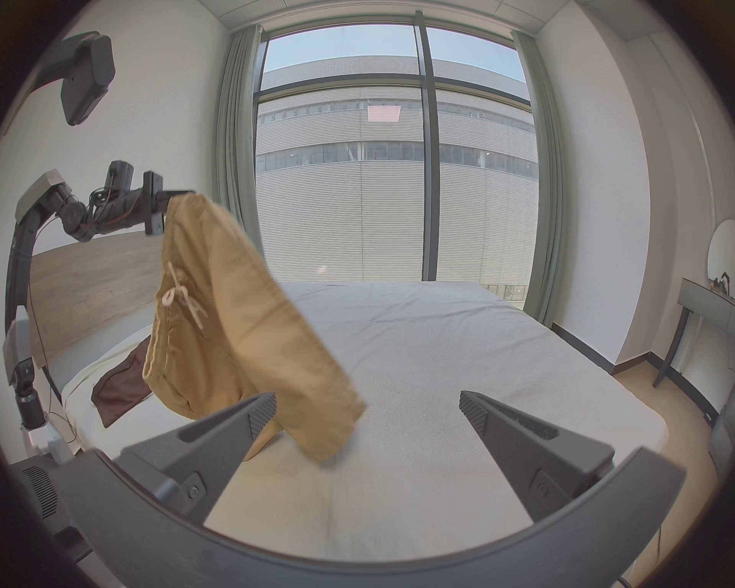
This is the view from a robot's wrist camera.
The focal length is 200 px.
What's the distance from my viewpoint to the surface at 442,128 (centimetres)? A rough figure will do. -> about 116 cm
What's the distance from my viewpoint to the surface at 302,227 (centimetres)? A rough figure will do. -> about 148 cm
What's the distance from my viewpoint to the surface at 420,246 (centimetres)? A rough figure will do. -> about 153 cm
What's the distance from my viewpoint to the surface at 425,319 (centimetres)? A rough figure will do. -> about 82 cm
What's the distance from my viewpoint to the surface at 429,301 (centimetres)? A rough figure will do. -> about 102 cm
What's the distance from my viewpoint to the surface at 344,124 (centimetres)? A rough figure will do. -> about 125 cm
